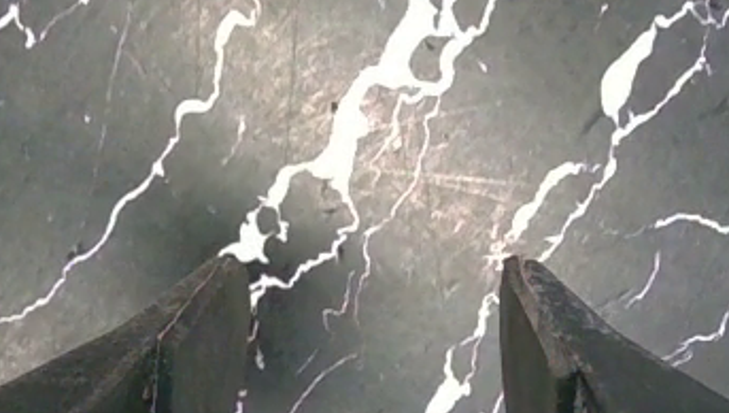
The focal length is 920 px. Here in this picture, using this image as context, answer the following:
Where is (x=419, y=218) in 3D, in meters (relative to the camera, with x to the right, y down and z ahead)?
(0.015, 0.003, 0.239)

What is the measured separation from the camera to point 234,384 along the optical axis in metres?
0.142

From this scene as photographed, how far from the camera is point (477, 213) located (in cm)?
24.1

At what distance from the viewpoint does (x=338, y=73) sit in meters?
0.234

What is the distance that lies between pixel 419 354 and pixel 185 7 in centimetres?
10.6

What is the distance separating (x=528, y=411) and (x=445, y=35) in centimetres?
14.4

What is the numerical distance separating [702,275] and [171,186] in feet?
0.474

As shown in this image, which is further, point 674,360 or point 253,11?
point 674,360

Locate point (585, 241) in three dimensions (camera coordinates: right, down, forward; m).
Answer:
(0.060, 0.009, 0.245)

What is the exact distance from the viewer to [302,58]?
233mm

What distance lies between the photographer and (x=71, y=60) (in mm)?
225

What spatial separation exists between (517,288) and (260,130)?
0.121m

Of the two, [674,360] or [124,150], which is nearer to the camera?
[124,150]

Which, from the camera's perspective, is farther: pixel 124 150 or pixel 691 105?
pixel 691 105

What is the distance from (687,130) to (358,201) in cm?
9.3

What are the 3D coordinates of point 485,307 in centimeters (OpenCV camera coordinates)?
(3.2, 2.6, 24.2)

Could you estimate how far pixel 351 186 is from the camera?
23.6 cm

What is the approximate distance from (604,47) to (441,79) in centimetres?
4.6

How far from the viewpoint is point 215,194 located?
0.758 feet

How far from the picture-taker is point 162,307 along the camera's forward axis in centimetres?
12.1

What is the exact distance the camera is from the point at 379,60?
23.5 centimetres
